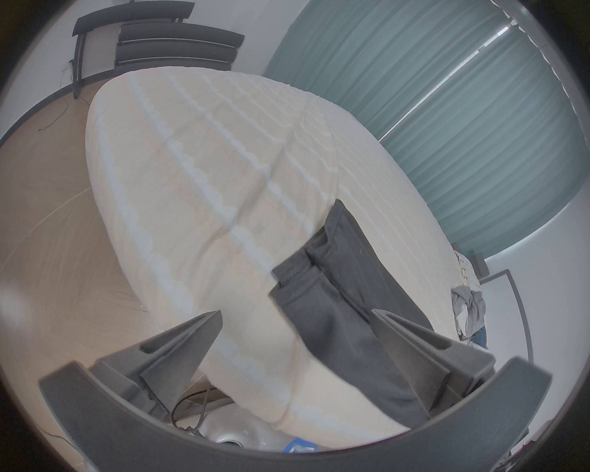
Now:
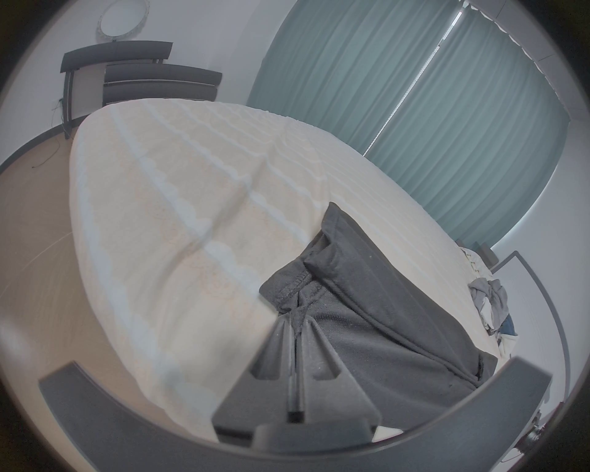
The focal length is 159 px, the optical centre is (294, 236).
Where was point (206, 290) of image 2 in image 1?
[233, 265]
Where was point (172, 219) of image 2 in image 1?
[204, 205]
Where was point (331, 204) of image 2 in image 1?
[337, 201]
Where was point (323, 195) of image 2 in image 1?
[331, 188]
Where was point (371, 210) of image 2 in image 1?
[374, 205]
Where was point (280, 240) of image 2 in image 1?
[289, 228]
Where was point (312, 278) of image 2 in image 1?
[311, 264]
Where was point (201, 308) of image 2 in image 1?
[228, 279]
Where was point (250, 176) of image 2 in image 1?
[269, 165]
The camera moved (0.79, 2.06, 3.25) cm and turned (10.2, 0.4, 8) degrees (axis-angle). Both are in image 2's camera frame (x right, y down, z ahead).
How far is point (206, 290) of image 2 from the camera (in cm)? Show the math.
In image 1: (233, 265)
Lens distortion: too large to triangulate
Depth ≈ 9.1 cm
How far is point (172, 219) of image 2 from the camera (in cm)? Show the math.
In image 1: (204, 205)
Lens distortion: too large to triangulate
Depth ≈ 10.6 cm
